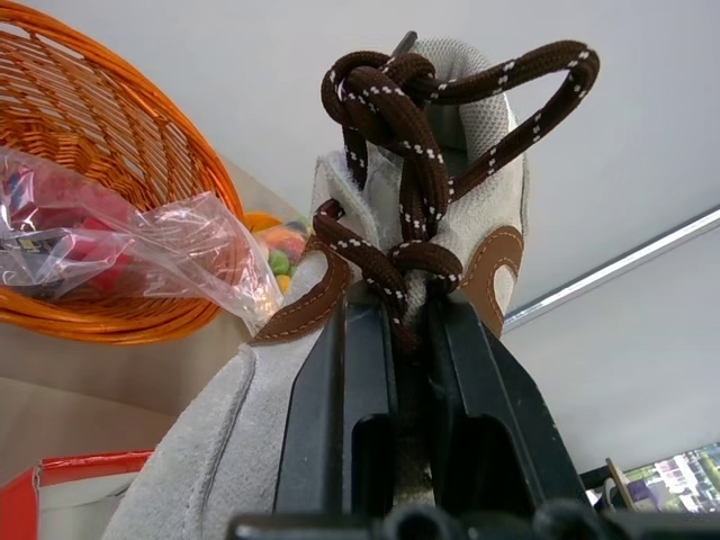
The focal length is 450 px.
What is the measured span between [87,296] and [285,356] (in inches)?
8.83

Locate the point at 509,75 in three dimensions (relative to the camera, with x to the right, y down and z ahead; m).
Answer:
(0.027, -0.035, 0.080)

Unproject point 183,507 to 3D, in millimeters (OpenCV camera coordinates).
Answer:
(-29, 40, 74)

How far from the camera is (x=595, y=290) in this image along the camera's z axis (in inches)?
36.66

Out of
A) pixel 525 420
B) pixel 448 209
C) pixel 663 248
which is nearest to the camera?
pixel 525 420

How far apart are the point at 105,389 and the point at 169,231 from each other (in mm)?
109

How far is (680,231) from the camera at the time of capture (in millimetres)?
866

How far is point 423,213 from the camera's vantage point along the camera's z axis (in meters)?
0.092

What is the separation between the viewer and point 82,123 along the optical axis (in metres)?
0.332

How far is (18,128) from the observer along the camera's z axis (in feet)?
1.011

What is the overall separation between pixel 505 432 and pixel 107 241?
26.6 centimetres

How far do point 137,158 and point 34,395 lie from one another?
19.3cm

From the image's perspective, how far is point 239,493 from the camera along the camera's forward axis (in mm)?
75

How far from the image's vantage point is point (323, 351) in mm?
77

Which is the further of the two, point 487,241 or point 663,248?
point 663,248

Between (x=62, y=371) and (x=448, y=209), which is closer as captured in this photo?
(x=448, y=209)

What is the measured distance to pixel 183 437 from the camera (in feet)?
0.278

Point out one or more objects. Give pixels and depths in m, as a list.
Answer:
- shoe (280, 383): 0.093 m
- basket (137, 135): 0.344 m
